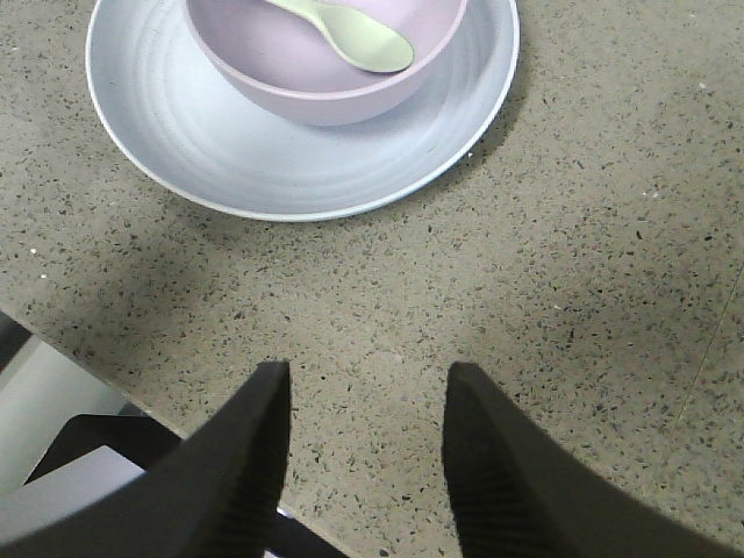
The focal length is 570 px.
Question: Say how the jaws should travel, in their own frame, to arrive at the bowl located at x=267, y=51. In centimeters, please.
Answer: Left by 5.5 centimeters; up by 6.6 centimeters; forward by 23.7 centimeters.

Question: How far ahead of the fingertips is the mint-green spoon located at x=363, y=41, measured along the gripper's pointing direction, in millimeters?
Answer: About 240 millimeters.

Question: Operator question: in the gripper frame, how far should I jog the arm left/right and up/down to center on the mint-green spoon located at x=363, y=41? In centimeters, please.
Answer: Left by 0.3 centimeters; up by 7.1 centimeters.

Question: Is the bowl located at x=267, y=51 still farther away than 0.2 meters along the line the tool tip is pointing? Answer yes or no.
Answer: Yes.

